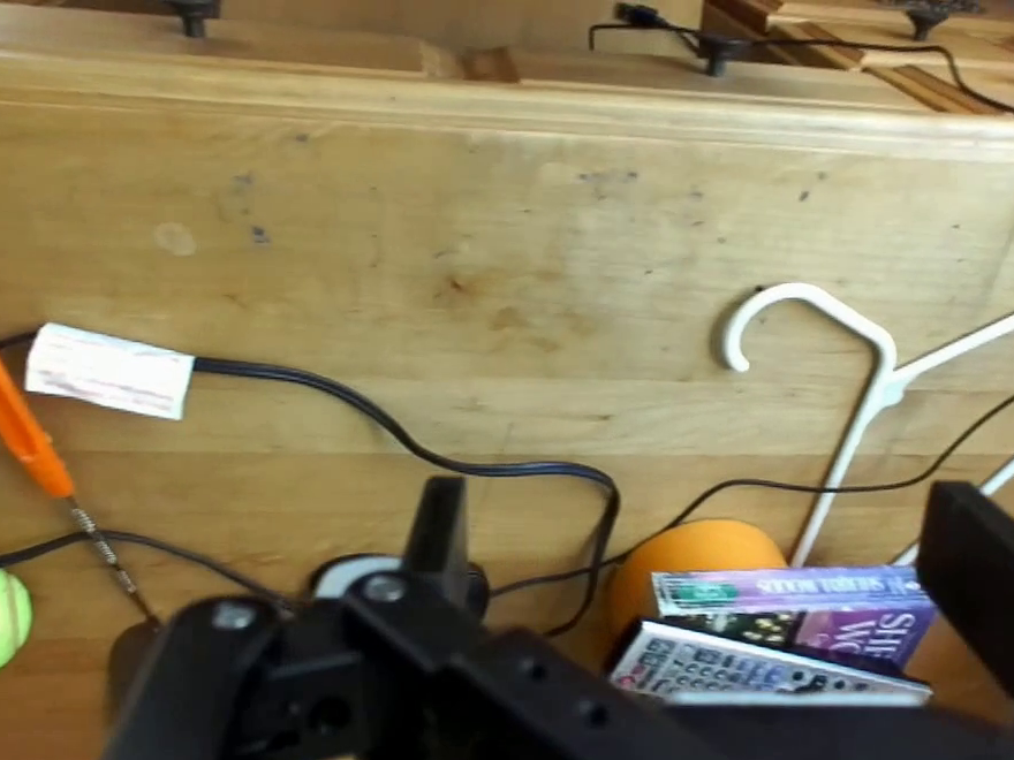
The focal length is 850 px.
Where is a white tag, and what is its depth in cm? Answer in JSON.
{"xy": [116, 372], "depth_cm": 38.5}
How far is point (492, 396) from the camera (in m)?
0.451
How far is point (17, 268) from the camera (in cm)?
37.5
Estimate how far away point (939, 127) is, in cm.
40.3
